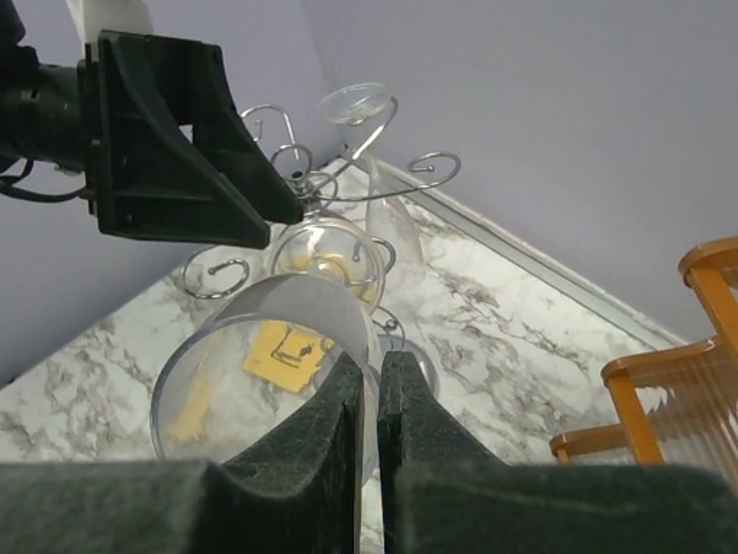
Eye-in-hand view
Operator: Please tell me the depth of point (528, 42) as seen from the camera. (Unit: centimeters) Answer in JSON.
Robot: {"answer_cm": 60.1}
Operator: What's the z-distance of point (26, 299) from the camera? (Unit: centimeters) Answer in JSON.
Robot: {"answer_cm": 84.4}
Operator: Which object lies further away from the lens, point (63, 99) or point (689, 274)? Answer in JSON.
Robot: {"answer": "point (689, 274)"}
Operator: Point (245, 79) closer than point (116, 444)? Answer in JSON.
Robot: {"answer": false}
